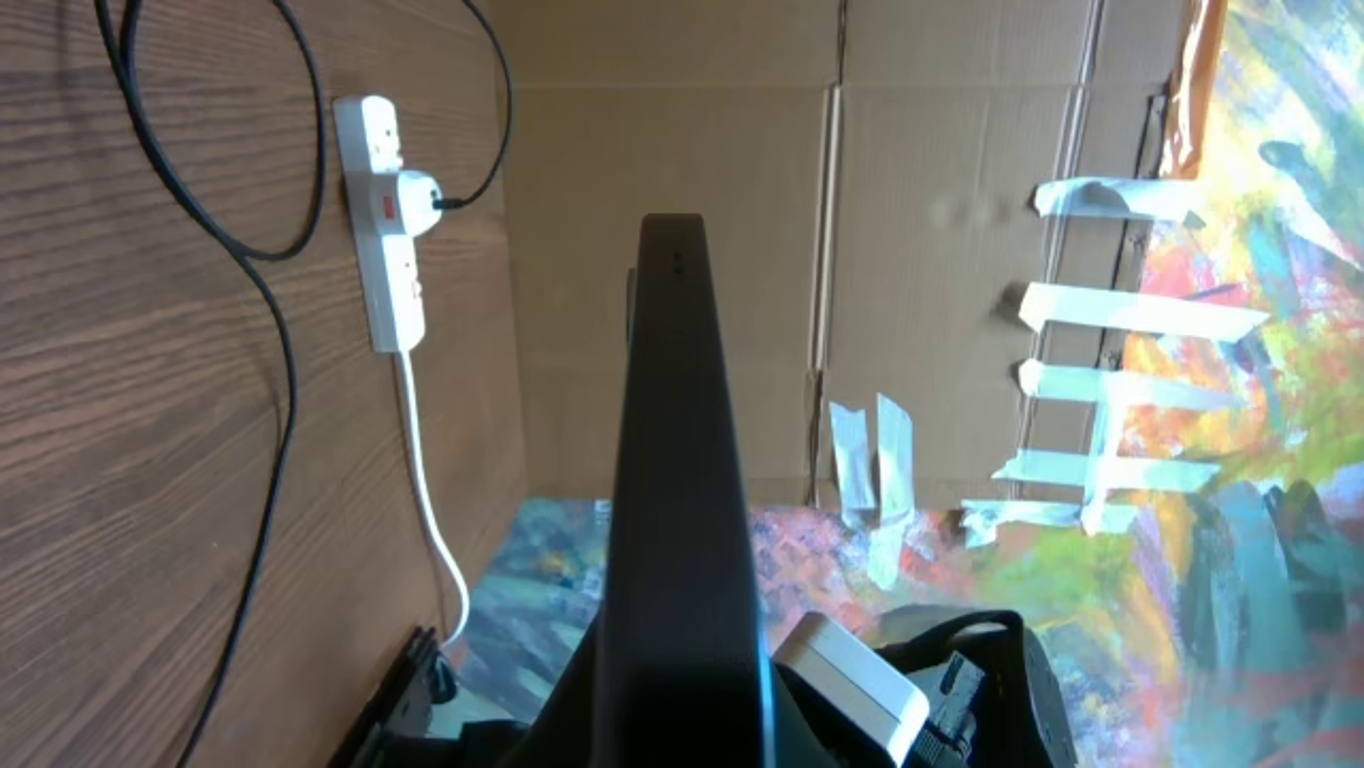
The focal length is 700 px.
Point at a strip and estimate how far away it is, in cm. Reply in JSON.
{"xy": [1143, 312], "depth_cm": 94.4}
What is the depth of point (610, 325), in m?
0.995
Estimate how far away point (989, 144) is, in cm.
88.4
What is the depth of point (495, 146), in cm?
89.9
